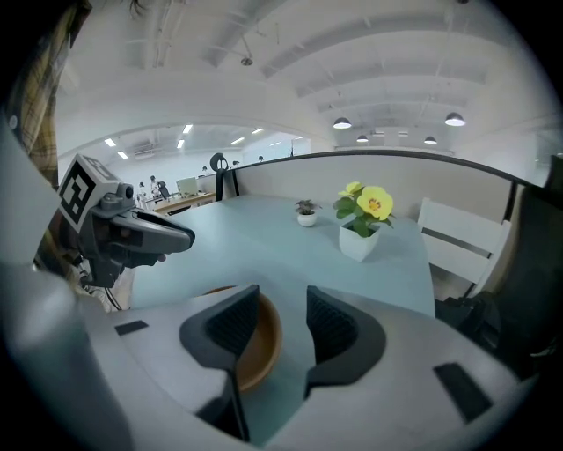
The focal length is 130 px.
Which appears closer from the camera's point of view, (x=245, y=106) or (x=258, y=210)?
(x=258, y=210)

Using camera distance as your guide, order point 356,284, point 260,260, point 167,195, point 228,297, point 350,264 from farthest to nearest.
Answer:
1. point 167,195
2. point 260,260
3. point 350,264
4. point 356,284
5. point 228,297

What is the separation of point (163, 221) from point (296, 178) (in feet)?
2.359

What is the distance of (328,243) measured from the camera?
13.04 inches

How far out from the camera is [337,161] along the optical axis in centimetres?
57.7

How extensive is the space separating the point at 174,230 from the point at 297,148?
5.495m

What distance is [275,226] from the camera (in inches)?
18.05

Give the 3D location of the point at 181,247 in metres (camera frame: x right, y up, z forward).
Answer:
(-0.130, -0.033, 0.147)

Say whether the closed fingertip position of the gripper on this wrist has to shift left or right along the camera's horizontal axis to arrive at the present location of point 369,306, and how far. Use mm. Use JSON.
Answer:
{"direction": "right", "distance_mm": 56}

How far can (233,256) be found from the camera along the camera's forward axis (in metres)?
0.317

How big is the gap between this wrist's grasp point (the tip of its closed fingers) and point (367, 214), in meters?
0.178

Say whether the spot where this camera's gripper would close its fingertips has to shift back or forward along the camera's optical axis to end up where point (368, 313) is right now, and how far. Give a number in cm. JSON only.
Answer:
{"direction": "back", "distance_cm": 5.3}

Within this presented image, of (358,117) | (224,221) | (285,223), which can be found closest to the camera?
(285,223)

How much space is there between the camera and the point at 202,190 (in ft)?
6.795

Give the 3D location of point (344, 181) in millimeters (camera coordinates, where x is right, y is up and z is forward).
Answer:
(299, 200, 587)

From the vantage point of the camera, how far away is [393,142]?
3598mm

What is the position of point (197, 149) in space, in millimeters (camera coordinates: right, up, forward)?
(-3179, 2766, 4120)

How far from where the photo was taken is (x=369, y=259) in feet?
0.831

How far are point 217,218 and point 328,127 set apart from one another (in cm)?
584.8

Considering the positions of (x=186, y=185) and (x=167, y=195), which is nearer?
(x=186, y=185)

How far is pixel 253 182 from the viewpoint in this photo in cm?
107.3

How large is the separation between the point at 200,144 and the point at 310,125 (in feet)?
13.560

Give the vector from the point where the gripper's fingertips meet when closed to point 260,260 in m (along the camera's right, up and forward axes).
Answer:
(-0.042, -0.033, 0.190)

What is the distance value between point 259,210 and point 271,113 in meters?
3.866

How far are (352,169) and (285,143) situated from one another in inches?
196.24

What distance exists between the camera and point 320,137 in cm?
452.6
